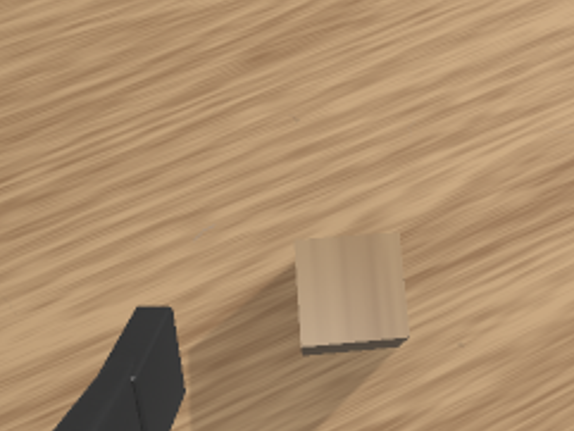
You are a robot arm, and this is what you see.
Camera-to-block near <351, 294> range? [meters] Reply in plain English. Somewhere near 0.217 m.
Camera-to-spot at <317, 172> range? [meters] Reply in plain English. Somewhere near 0.257 m.
Camera-to-spot at <36, 294> range? [meters] Reply in plain English. Somewhere near 0.250 m.
Camera-to-spot at <394, 382> range? [meters] Reply in plain English. Somewhere near 0.240 m.
